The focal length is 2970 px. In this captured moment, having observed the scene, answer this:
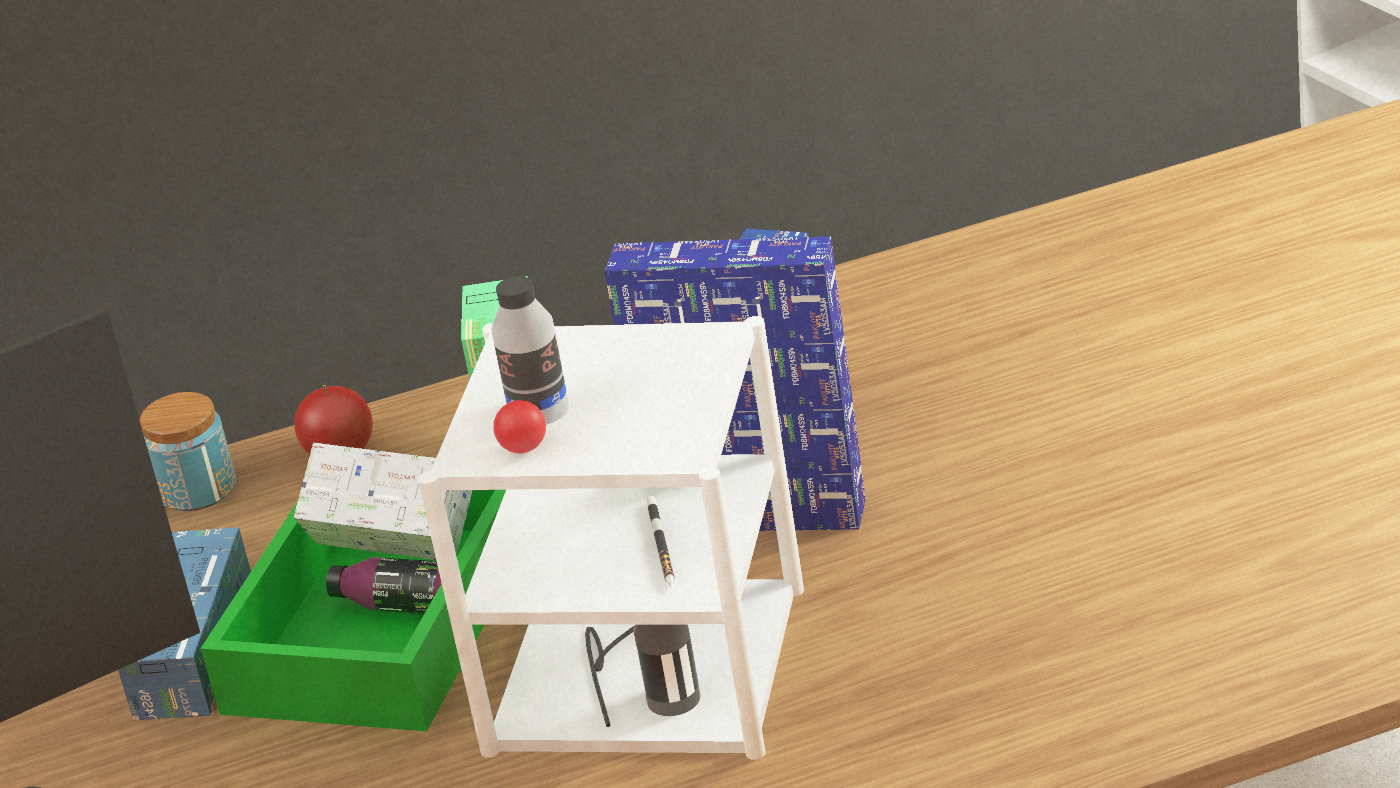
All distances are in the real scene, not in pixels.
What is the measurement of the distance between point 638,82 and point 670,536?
0.911 meters

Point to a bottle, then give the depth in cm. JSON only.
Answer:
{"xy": [667, 668], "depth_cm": 251.1}

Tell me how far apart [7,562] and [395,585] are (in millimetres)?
427

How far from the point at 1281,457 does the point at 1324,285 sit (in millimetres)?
304

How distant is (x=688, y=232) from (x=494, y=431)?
105.6 cm

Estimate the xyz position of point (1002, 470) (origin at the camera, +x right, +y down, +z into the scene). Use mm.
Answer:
(285, 72, 2799)

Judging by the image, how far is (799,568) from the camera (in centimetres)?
266.8

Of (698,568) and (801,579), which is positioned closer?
(698,568)

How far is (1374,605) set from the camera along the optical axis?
2554mm

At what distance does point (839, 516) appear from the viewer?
274.5 cm

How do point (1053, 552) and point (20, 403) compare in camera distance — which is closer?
point (20, 403)

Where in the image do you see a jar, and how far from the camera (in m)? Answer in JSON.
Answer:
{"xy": [188, 451], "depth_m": 2.890}

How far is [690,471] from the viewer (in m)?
2.354

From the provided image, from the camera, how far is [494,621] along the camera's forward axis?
247.1 cm

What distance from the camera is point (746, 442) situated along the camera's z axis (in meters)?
2.716

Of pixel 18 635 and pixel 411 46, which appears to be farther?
pixel 411 46

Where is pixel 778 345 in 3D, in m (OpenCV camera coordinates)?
(0.070, -0.043, 2.651)

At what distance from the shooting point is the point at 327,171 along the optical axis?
3234 millimetres

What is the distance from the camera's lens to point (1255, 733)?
243.6 cm
